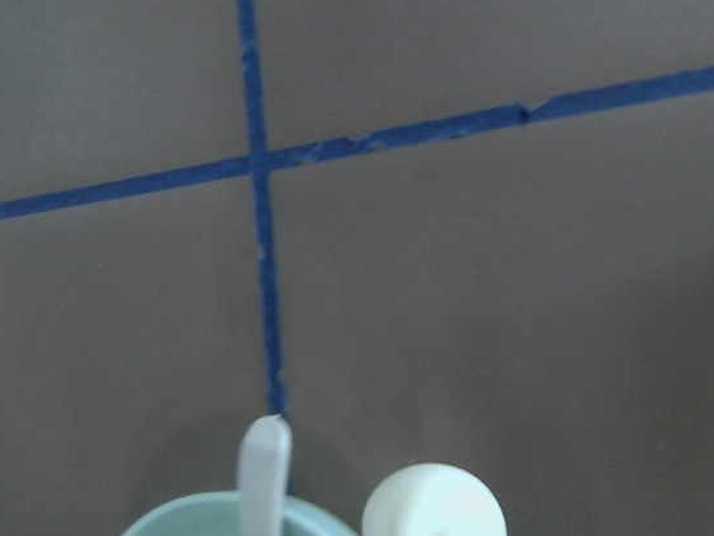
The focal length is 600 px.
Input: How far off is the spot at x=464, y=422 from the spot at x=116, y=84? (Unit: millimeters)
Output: 258 mm
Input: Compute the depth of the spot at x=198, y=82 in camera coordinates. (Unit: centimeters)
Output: 31.6 cm
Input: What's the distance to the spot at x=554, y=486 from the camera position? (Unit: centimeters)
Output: 23.8 cm
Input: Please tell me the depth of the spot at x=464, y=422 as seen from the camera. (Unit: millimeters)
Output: 253 mm
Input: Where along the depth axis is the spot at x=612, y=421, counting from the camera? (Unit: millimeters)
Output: 233 mm
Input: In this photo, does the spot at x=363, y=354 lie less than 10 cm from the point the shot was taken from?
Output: no
